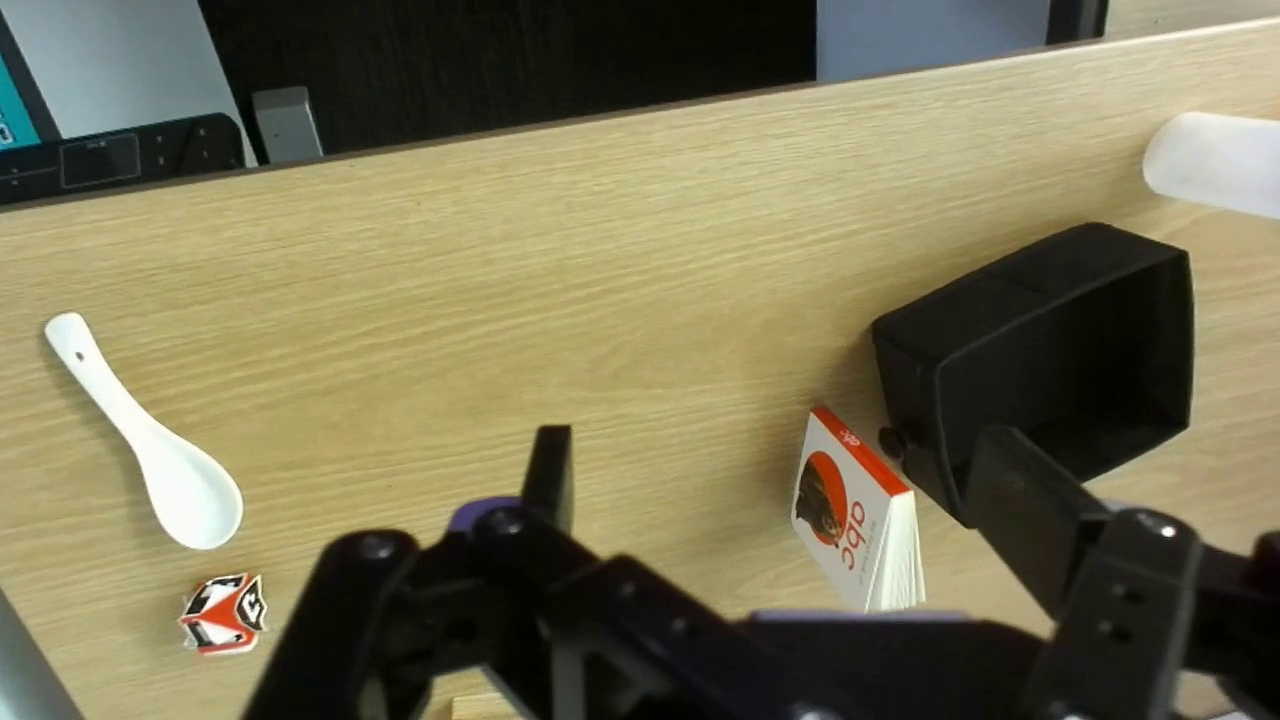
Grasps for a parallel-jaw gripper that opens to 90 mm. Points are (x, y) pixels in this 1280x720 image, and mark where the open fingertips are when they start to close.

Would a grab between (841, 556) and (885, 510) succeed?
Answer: No

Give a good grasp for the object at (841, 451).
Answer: [[813, 583], [915, 482]]

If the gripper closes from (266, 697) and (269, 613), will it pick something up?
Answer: No

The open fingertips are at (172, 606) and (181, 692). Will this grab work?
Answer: No

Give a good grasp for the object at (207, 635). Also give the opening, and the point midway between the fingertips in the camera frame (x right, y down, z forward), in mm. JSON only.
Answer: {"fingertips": [[170, 607], [283, 604]], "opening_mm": 62, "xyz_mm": [-250, 147, 446]}

